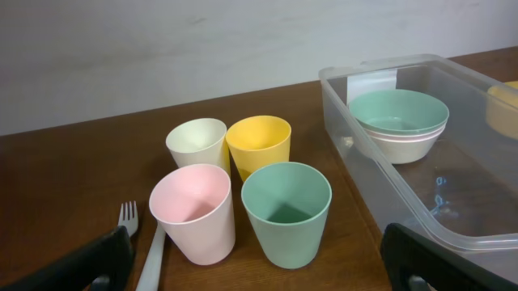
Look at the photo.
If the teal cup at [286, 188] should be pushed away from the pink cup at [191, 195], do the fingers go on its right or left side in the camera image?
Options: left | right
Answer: left
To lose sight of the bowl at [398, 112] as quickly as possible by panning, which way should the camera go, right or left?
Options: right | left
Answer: left
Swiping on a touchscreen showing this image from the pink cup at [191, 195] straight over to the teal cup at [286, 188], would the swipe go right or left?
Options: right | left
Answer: right
